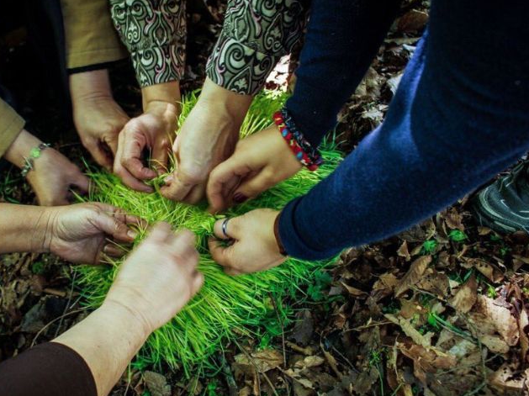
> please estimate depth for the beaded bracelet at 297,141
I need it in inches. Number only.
20.5
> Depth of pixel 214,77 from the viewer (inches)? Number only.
22.7
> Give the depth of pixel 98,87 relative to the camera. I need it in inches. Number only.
27.5
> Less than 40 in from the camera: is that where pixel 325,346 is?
yep
